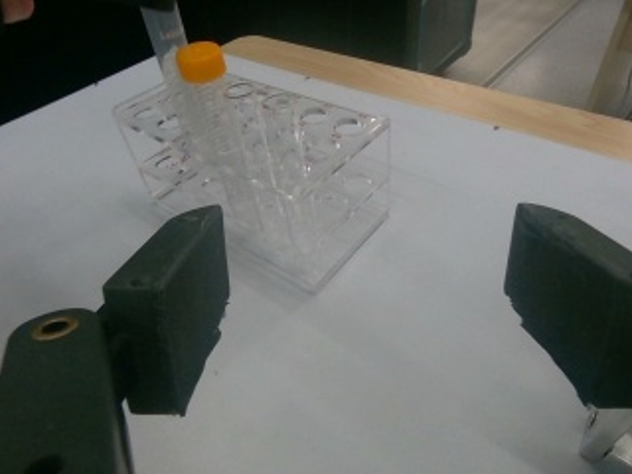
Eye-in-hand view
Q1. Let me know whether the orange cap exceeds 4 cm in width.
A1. Nope.

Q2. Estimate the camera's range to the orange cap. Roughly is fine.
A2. 19 cm.

